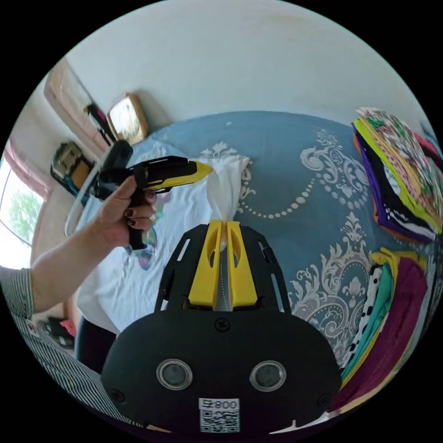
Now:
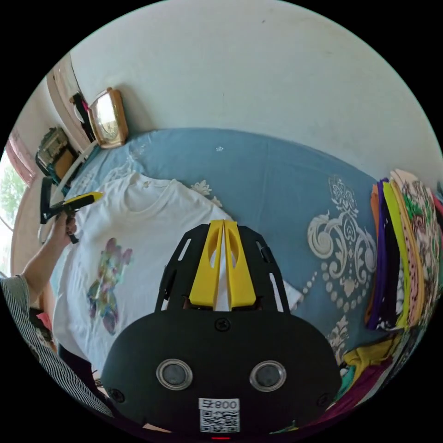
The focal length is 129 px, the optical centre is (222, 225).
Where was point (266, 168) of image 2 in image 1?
[263, 128]
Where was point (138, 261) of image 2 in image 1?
[176, 195]
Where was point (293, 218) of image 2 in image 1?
[287, 151]
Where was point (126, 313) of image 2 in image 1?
[161, 238]
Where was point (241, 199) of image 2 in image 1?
[248, 146]
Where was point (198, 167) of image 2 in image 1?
[214, 135]
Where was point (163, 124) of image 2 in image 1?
[179, 117]
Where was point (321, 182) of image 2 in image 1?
[307, 132]
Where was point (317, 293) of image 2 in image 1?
[319, 191]
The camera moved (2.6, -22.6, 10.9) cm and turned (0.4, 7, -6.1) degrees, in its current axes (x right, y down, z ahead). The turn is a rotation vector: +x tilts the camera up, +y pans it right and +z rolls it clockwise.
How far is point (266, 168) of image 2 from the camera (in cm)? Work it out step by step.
In image 1: (263, 128)
Lens distortion: too large to triangulate
Depth ≈ 38.4 cm
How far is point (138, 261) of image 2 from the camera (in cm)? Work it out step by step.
In image 1: (176, 195)
Lens distortion: too large to triangulate
Depth ≈ 30.8 cm
